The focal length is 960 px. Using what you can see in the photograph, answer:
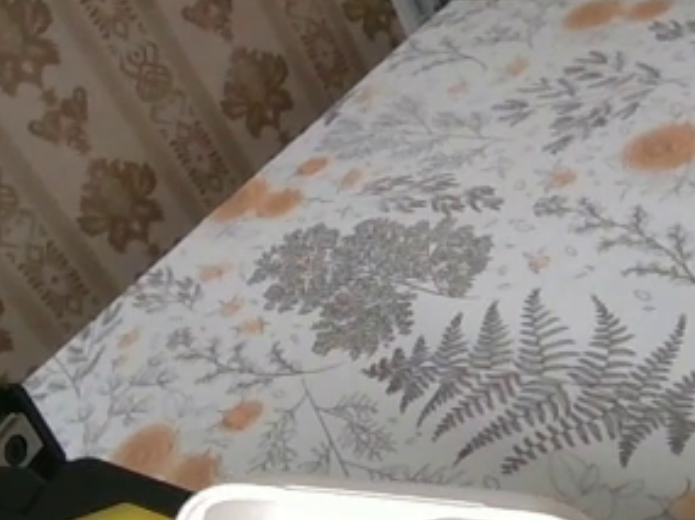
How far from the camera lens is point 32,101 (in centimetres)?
63.0

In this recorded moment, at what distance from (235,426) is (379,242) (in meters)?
0.14

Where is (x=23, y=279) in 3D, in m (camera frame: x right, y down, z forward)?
(-0.222, 0.013, 0.647)

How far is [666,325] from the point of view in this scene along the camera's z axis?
1.291ft

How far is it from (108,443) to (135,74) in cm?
29.1

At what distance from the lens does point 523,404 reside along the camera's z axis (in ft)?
1.29

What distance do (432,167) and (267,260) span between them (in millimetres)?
113

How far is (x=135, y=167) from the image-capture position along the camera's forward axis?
68.8cm

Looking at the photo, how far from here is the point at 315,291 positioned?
522 mm

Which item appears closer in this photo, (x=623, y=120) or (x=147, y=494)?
(x=147, y=494)

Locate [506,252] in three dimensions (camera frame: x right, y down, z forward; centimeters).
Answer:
(7.9, -0.4, 47.8)

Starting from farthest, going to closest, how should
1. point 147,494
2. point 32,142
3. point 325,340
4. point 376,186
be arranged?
point 32,142 > point 376,186 > point 325,340 > point 147,494

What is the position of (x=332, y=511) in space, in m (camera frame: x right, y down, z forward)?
(-0.002, 0.032, 0.121)

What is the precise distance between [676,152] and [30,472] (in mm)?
400

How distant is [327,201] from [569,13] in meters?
0.22

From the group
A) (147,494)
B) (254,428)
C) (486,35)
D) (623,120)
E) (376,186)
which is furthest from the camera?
(486,35)

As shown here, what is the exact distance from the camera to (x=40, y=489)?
0.16m

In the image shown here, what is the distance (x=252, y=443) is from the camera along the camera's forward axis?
17.57 inches

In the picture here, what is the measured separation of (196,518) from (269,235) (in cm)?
46.9

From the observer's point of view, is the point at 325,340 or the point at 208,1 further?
the point at 208,1

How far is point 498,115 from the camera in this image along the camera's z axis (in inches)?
23.02

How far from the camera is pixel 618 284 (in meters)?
0.42

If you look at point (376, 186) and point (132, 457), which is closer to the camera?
point (132, 457)
